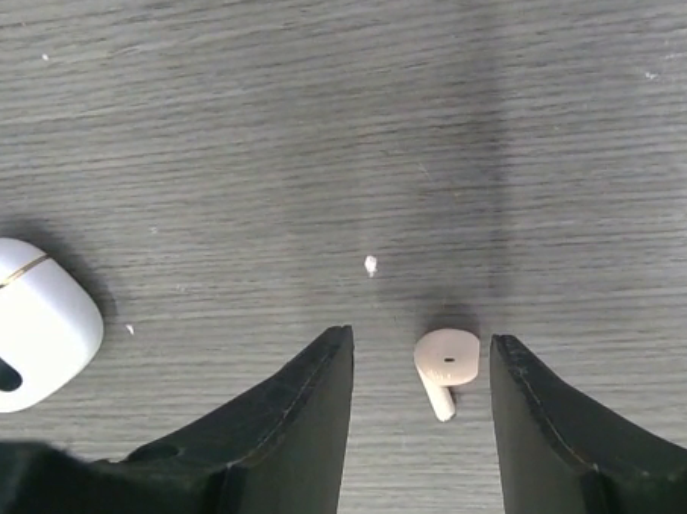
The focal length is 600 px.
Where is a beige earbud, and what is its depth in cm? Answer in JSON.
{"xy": [446, 354], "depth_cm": 15.5}
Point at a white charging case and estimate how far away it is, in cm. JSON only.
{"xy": [21, 325], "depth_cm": 15.7}
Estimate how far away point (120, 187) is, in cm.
15.9
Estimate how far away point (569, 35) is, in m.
0.129
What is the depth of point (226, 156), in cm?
15.1
